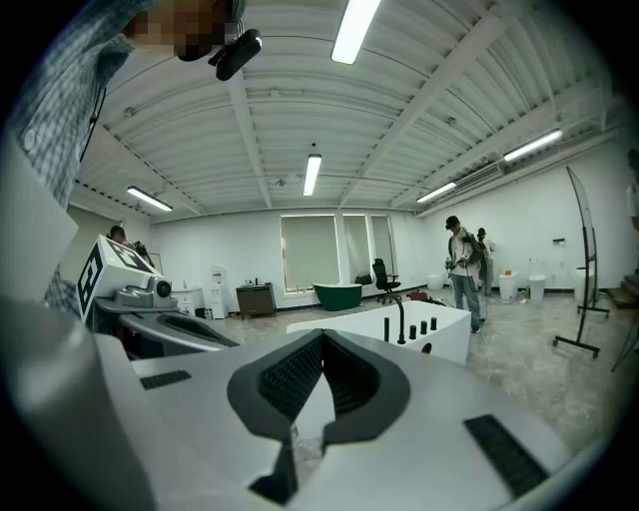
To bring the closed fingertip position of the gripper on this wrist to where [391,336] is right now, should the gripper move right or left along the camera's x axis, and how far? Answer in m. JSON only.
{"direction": "right", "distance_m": 0.767}

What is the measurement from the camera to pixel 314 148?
6.915 ft

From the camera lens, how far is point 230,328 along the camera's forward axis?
2597mm

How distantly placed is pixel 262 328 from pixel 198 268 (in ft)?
8.404

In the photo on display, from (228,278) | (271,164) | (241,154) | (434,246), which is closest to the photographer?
(241,154)

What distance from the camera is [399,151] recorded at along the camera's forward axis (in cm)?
220.7

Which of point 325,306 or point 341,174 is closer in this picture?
point 341,174

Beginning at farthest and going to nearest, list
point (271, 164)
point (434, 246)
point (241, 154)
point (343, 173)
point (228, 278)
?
point (434, 246) > point (228, 278) > point (343, 173) > point (271, 164) > point (241, 154)

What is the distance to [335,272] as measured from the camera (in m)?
4.380

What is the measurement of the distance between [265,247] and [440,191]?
4.753 meters

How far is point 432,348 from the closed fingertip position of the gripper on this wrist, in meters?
1.242

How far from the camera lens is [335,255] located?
4416mm

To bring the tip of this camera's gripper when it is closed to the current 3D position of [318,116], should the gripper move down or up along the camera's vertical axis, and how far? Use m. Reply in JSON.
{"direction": "up", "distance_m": 1.810}

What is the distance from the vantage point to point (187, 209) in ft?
10.592

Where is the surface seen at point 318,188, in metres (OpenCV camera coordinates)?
(-0.137, -1.596, 3.435)

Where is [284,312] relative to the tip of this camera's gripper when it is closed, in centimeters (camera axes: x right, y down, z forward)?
(-102.6, 147.5, 359.6)

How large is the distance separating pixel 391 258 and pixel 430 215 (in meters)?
2.214

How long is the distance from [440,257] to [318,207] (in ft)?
14.508

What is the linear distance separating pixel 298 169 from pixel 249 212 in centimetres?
208.5

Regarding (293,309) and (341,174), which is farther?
(293,309)

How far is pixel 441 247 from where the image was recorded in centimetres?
431.8

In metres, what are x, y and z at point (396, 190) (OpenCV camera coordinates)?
(2.034, -1.791, 3.756)

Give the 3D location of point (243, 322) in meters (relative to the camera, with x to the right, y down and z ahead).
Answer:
(-1.811, 1.542, 2.972)

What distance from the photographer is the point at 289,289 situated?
402.2 centimetres

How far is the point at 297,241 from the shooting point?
4180 mm

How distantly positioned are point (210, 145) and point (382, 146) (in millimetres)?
2594

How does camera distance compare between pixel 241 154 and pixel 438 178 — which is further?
pixel 438 178
